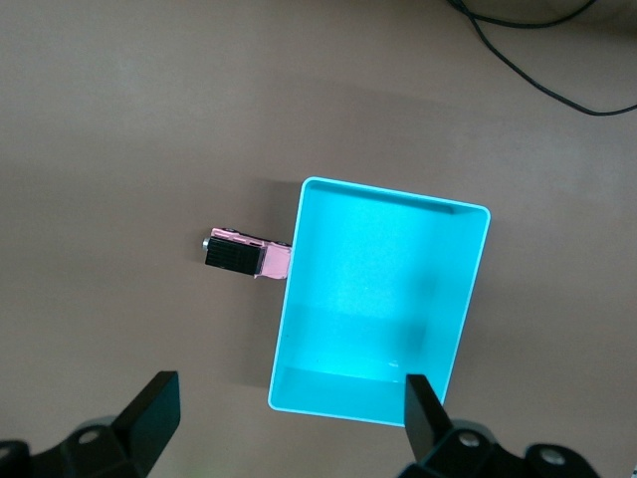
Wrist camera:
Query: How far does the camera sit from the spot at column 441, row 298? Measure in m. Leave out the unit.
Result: 0.58
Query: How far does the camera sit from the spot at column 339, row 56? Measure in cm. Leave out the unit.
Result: 54
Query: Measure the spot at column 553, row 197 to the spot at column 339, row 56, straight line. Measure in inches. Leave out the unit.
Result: 15
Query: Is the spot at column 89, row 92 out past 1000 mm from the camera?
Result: No.
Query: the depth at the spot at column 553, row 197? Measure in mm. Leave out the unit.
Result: 588
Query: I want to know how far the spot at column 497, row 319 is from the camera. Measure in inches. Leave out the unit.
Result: 24
